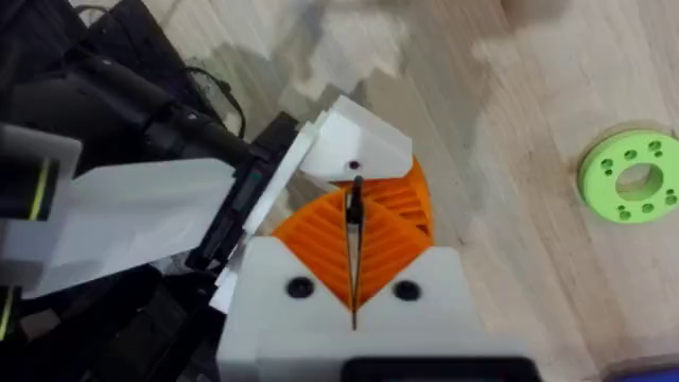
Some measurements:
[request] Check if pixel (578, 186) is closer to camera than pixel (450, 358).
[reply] nope
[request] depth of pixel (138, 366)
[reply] 162.1cm
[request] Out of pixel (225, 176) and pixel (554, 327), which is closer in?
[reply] pixel (225, 176)
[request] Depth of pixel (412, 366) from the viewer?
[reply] 9.0cm
